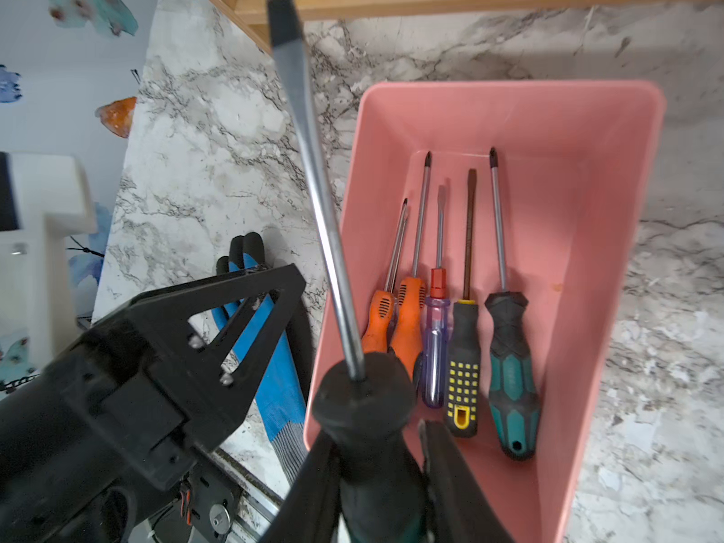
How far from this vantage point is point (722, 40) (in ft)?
0.593

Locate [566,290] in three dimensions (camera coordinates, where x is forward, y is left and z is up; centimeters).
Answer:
(20.5, -14.2, -1.2)

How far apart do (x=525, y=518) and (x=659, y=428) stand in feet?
0.368

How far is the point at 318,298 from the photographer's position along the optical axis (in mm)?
301

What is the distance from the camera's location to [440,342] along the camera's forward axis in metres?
0.231

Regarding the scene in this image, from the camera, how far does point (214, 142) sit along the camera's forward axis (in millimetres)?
364

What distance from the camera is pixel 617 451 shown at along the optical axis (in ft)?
0.666

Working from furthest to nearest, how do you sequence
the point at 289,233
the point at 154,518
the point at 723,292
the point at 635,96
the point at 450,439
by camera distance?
the point at 154,518, the point at 289,233, the point at 723,292, the point at 635,96, the point at 450,439

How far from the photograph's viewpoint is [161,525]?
1.158 ft

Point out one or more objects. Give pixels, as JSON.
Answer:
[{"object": "flat-bladed screwdriver", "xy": [316, 188]}]

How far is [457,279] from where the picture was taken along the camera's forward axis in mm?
246

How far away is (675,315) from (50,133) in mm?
700

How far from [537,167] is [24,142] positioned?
0.606 m

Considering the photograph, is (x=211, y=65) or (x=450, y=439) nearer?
(x=450, y=439)

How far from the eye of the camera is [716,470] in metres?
0.182

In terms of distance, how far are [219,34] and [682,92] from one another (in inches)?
17.33

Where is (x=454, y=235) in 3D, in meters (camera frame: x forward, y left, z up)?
(0.247, -0.076, 0.028)

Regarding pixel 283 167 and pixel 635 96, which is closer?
pixel 635 96
